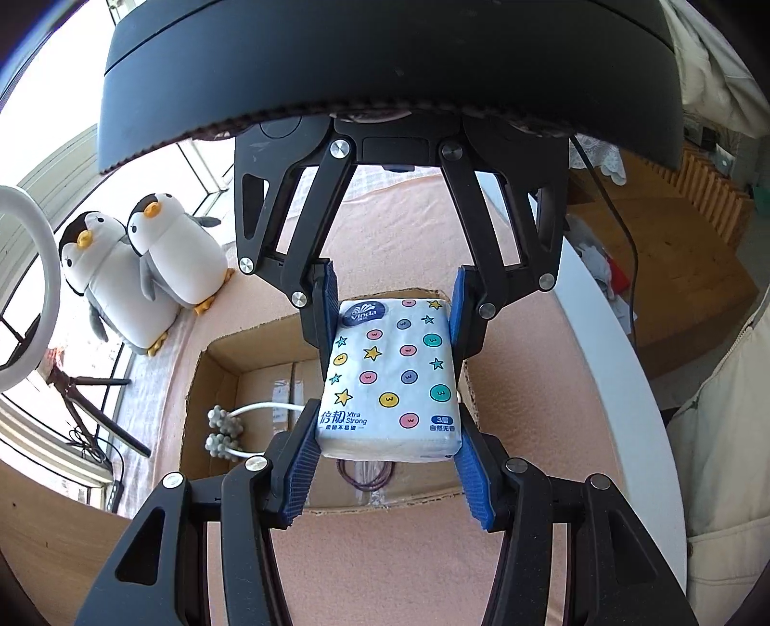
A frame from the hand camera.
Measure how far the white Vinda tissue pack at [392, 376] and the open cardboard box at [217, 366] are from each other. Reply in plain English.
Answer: It comes to 29.8 cm.
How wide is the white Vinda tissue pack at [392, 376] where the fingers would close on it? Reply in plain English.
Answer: Best guess: 5.0 cm.
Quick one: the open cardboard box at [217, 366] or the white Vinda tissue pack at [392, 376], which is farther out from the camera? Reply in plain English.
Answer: I'd go with the open cardboard box.
